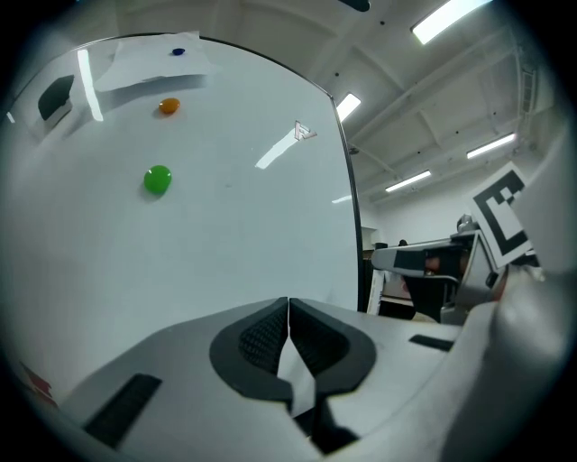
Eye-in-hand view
Input: Ranking the point at (398, 143) and the point at (253, 295) by distance from the camera, which comes out farther?
Output: The point at (398, 143)
Input: Ranking the point at (334, 215) and the point at (313, 226) by distance from the camera, which comes out farther?
Output: The point at (334, 215)
Input: Ranking the point at (381, 177) and the point at (241, 120) by distance from the camera, which comes out farther?
Output: The point at (381, 177)
